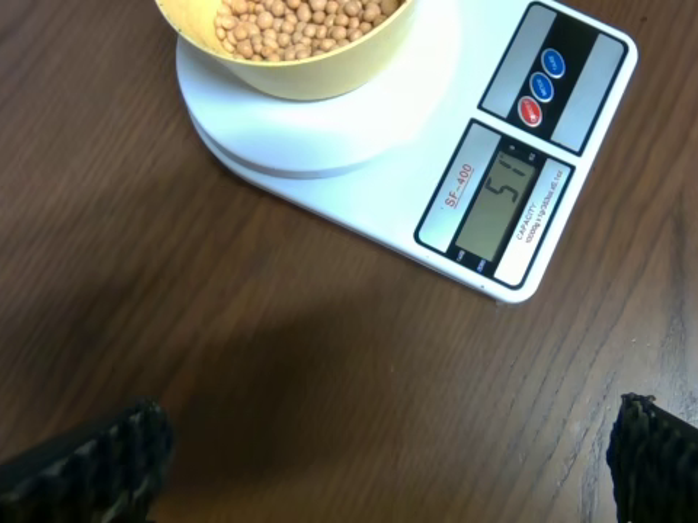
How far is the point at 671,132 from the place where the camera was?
0.737 feet

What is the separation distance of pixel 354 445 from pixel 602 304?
0.443 ft

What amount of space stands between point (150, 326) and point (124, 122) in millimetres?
122

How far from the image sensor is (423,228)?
21.7 centimetres

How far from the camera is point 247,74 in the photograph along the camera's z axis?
0.194m

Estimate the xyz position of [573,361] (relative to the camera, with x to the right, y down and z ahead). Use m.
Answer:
(0.105, 0.046, 0.210)

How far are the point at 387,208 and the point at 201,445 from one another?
0.146m

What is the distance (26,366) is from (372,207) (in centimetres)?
20.1

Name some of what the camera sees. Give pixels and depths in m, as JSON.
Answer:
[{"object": "pale-yellow bowl", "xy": [307, 71], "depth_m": 0.185}, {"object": "display", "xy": [503, 207], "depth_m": 0.216}]

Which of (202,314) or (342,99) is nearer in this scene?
(342,99)

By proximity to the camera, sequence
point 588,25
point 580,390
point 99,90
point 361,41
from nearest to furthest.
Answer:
point 361,41, point 580,390, point 588,25, point 99,90

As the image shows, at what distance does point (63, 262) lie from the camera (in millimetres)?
273

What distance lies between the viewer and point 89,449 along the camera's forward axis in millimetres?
79

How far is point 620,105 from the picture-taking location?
233 mm

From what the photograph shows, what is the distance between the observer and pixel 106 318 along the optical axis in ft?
0.853

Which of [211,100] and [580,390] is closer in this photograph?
[580,390]

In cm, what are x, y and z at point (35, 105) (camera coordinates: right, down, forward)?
(-18.7, -9.4, 30.1)

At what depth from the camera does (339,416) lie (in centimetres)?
22.6
